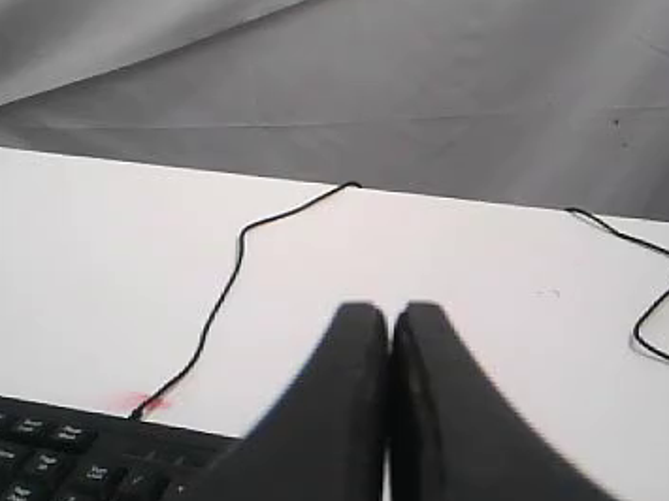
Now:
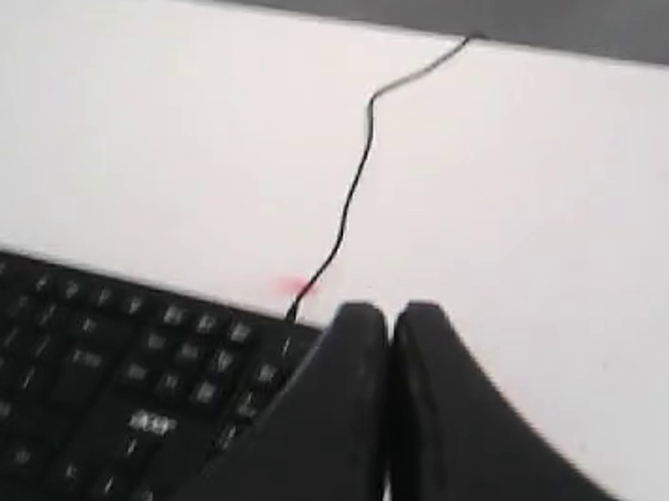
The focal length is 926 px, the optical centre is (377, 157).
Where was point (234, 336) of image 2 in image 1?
[62, 435]
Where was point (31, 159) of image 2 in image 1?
out of view
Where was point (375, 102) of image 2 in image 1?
[247, 234]
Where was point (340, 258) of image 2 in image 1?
[196, 371]
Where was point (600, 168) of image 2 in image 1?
[477, 287]
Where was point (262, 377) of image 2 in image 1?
[89, 478]
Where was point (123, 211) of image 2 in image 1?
out of view
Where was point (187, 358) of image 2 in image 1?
[1, 459]
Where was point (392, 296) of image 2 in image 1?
[253, 405]
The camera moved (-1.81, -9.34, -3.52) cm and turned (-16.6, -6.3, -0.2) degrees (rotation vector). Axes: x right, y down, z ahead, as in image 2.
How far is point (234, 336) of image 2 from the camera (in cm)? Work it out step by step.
In image 1: (62, 435)
Lens distortion: small
Corrected for the turn = (62, 435) rotated by (16.6, 6.3, 0.2) degrees = (183, 154)
Shift in y = 154 - 336 = -182 px
Pixels from centre = 154 - 157 = -3 px
Depth = (focal length * move down - pixels from centre * move ahead) / shift = (926 * (-9.34) - (-3) * (-3.52)) / (-182) = (-8648.84 - 10.56) / (-182) = -8659.4 / (-182) = 47.6 cm
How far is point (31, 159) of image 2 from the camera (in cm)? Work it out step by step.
In image 1: out of view, so can't triangulate
Depth: about 63.3 cm
